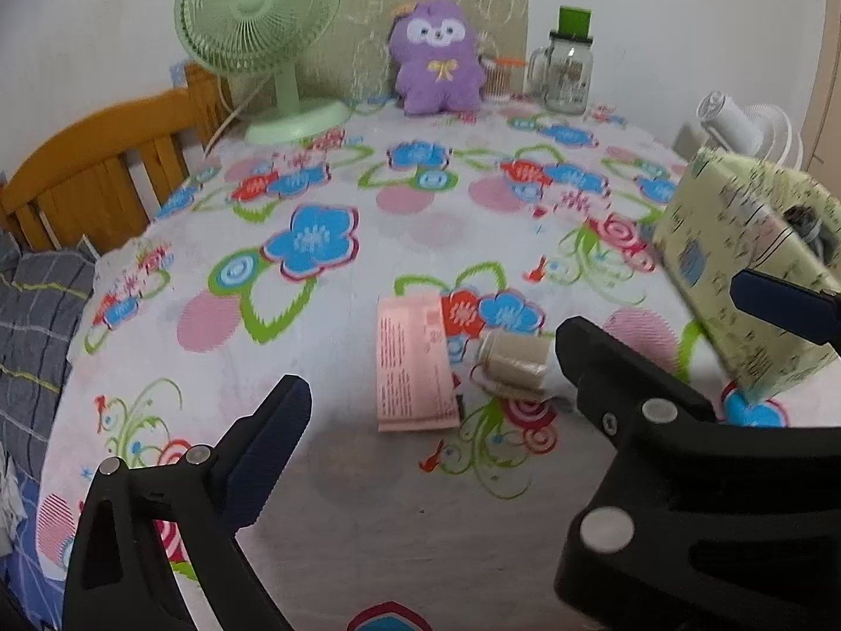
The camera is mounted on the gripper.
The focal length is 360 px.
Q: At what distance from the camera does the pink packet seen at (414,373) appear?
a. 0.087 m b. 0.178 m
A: b. 0.178 m
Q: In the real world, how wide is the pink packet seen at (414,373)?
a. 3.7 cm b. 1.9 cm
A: a. 3.7 cm
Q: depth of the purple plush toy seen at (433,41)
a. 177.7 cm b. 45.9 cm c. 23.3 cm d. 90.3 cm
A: b. 45.9 cm
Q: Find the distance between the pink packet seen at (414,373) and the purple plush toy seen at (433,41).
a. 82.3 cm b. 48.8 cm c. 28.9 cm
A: b. 48.8 cm
